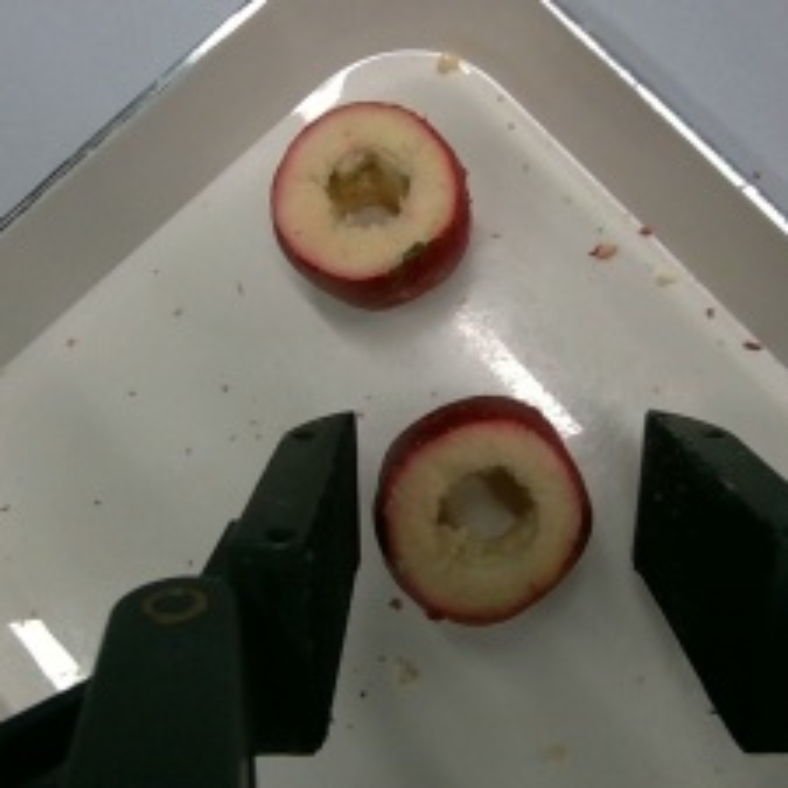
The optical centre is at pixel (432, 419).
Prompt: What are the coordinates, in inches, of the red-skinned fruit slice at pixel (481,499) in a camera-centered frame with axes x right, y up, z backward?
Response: (0.3, -0.4, -4.1)

